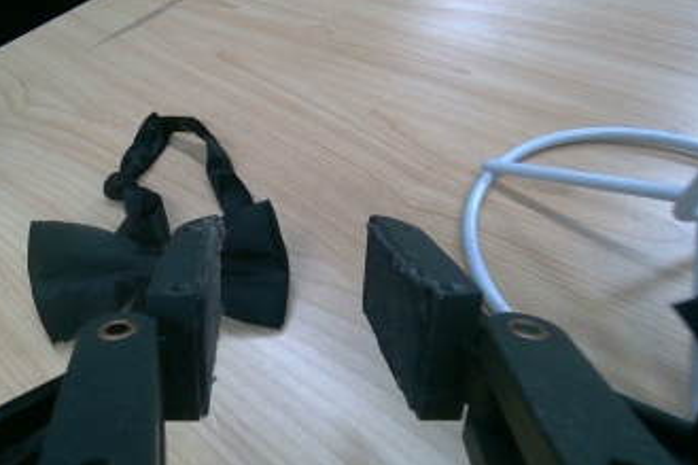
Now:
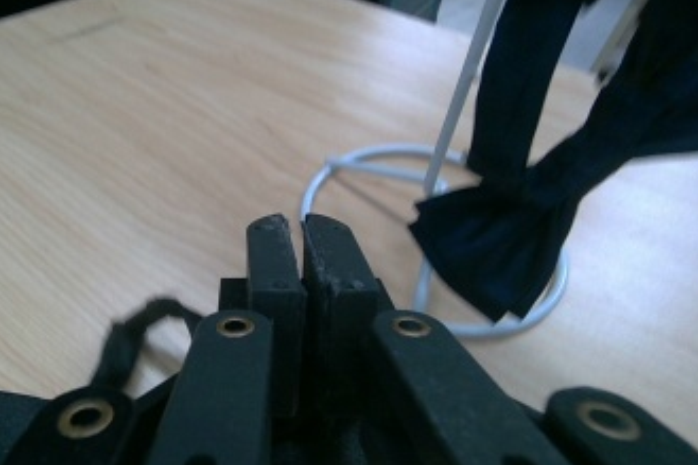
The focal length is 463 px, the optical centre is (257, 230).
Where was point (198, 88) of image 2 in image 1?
[288, 76]
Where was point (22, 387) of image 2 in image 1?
out of view
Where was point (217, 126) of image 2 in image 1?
[322, 126]
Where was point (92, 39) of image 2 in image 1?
[151, 29]
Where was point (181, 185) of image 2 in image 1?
[293, 218]
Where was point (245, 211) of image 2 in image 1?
hidden
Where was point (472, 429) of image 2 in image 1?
on the gripper
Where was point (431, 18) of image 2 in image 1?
out of view
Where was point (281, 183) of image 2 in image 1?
[425, 203]
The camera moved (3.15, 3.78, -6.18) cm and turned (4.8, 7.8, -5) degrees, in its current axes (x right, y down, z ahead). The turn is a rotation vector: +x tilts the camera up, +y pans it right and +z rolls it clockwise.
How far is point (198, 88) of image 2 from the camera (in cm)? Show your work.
Match in image 1: (288, 76)
Lens distortion: small
Corrected for the turn = (288, 76) rotated by (-4.8, -7.8, 5) degrees = (236, 119)
Shift in x = 236 - 198 = 38 px
Pixels from centre = 236 - 257 = -21 px
Depth = (focal length * move right - pixels from centre * move ahead) / shift = (463 * 3.15 - (-21) * (-6.18)) / 38 = (1458.45 - 129.78) / 38 = 1328.67 / 38 = 35.0 cm
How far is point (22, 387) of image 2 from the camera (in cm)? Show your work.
Match in image 1: out of view, so can't triangulate
Depth by eye ≈ 18.1 cm
